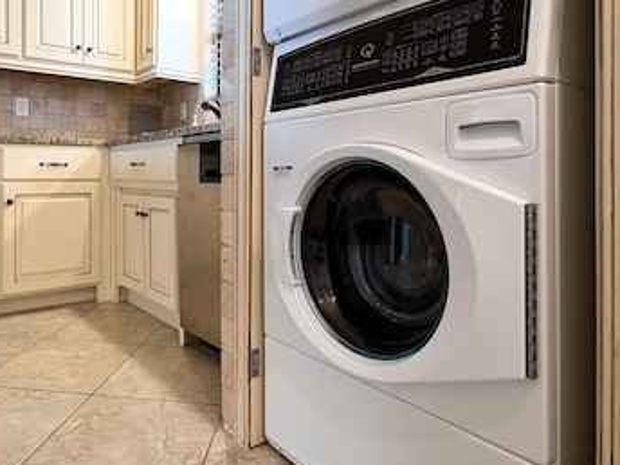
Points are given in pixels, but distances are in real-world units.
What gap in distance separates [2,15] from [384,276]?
237 centimetres

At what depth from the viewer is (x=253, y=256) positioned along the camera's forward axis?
120cm

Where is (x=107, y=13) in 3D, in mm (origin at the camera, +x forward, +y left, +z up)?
(2530, 1174, 1268)

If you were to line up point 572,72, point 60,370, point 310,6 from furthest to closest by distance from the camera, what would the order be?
1. point 60,370
2. point 310,6
3. point 572,72

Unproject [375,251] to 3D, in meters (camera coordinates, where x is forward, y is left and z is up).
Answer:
(1.01, -0.12, -0.03)

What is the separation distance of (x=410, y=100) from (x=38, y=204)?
80.4 inches

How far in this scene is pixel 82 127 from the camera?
2.76 metres

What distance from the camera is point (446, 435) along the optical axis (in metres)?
0.85

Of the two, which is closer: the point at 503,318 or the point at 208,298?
the point at 503,318

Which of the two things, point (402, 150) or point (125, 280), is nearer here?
point (402, 150)

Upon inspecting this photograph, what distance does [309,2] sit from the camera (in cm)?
100

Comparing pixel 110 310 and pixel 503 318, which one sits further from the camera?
pixel 110 310

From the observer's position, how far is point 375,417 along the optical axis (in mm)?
968

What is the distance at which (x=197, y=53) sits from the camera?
8.80ft

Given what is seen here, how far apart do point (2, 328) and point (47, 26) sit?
5.10 feet

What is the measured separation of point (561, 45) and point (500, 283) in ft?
1.11

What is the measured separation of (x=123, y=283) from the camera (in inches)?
95.1

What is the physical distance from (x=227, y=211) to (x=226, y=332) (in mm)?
309

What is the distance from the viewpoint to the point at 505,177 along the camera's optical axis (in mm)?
720

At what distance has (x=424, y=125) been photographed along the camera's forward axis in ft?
2.62

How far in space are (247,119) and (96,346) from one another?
1242 mm

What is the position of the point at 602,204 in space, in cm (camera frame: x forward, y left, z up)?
(68, -36, 4)

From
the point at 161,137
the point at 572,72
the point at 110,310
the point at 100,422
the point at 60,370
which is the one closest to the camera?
the point at 572,72
